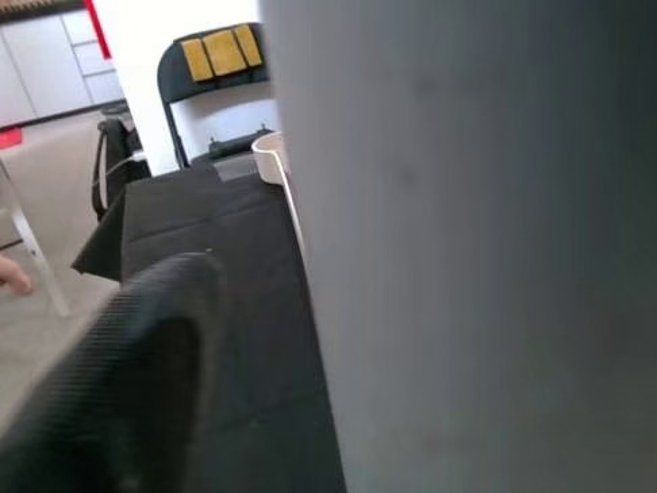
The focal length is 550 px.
How far is the leg at 540,216 from where the picture was taken (meters)?
Answer: The leg at 540,216 sits about 0.059 m away.
closer one? the surface at 554,130 / the surface at 202,326
Answer: The surface at 554,130 is closer to the camera.
From where the camera sits, does the surface at 192,424 lie nearer than the surface at 575,126? Write 1 for yes and 0 for no.
Answer: 0
